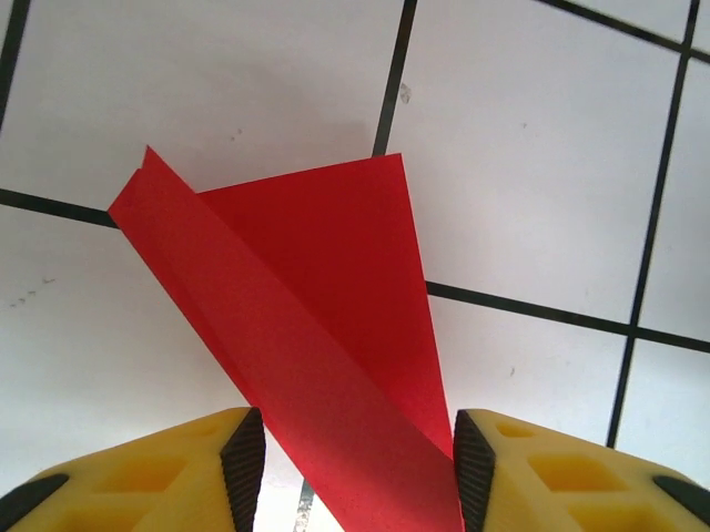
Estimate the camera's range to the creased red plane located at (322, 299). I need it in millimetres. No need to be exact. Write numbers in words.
One hundred twenty-four millimetres
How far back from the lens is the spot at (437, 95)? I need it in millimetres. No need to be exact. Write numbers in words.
One hundred thirty-five millimetres
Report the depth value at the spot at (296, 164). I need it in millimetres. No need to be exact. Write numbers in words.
One hundred twenty-six millimetres
